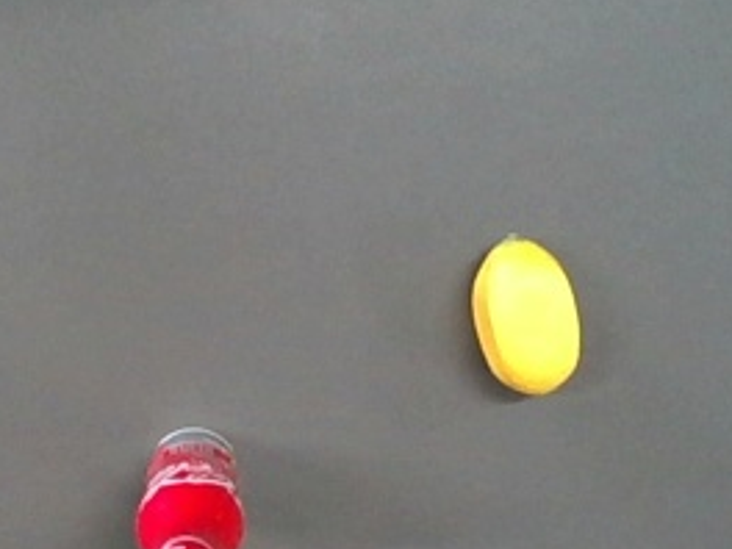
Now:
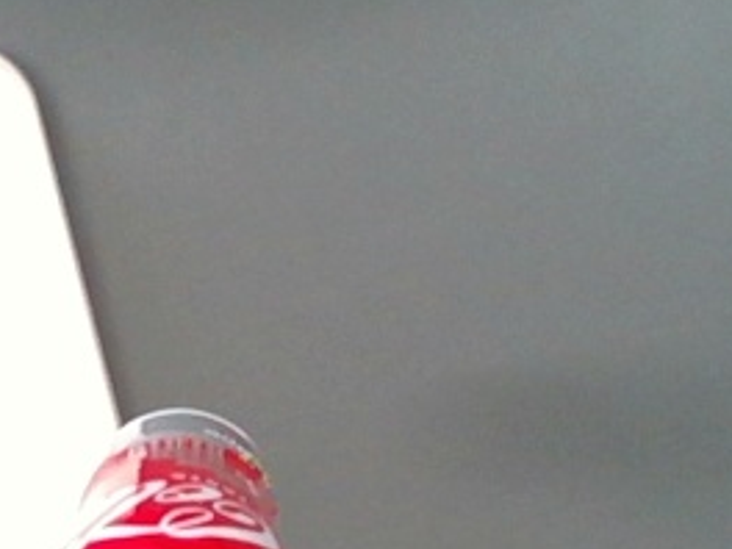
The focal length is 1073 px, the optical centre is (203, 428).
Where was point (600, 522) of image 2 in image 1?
[79, 487]
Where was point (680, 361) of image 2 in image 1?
[139, 346]
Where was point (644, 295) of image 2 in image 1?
[103, 286]
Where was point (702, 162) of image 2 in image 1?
[146, 173]
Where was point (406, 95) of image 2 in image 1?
out of view
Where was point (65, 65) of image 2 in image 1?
out of view
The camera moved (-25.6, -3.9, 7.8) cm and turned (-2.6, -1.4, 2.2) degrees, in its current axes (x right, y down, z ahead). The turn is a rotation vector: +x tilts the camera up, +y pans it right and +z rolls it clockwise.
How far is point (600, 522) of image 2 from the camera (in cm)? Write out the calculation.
In image 1: (79, 487)
Lens distortion: small
Without the rotation = (79, 487) rotated by (2.6, 1.4, -2.2) degrees = (107, 442)
Parallax in x = 107 - 600 = -493 px
Pixels from centre = 107 - 203 = -96 px
Depth = (focal length * move right - pixels from centre * move ahead) / parallax = (1073 * (-25.6) - (-96) * 7.8) / (-493) = (-27468.8 - (-748.8)) / (-493) = -26720 / (-493) = 54.2 cm
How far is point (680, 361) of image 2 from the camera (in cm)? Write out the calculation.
In image 1: (139, 346)
Lens distortion: small
Without the rotation = (139, 346) rotated by (2.6, 1.4, -2.2) degrees = (161, 299)
Parallax in x = 161 - 680 = -519 px
Pixels from centre = 161 - 203 = -42 px
Depth = (focal length * move right - pixels from centre * move ahead) / parallax = (1073 * (-25.6) - (-42) * 7.8) / (-519) = (-27468.8 - (-327.6)) / (-519) = -27141.2 / (-519) = 52.3 cm
